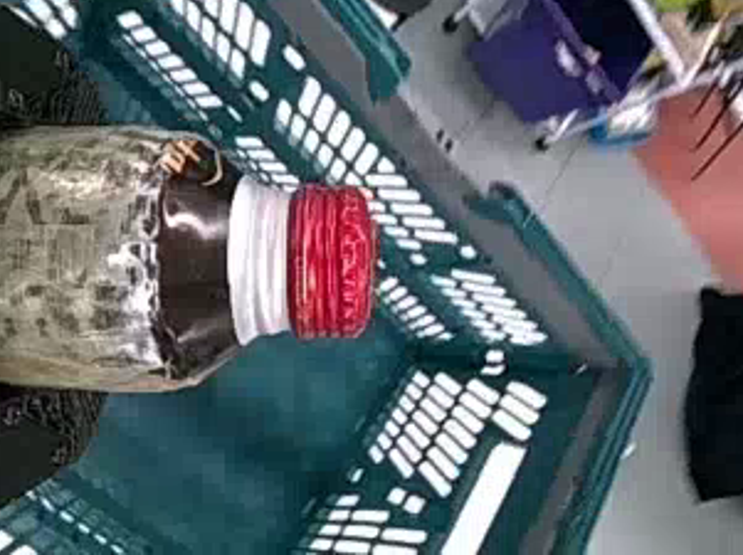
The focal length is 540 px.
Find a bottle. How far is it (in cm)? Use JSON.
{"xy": [82, 260], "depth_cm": 11.8}
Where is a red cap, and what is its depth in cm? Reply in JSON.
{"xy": [334, 235], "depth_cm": 13.3}
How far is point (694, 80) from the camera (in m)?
1.525
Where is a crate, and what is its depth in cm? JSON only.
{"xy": [297, 467], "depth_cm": 49.7}
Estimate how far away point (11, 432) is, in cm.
12.9
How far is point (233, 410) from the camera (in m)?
0.475
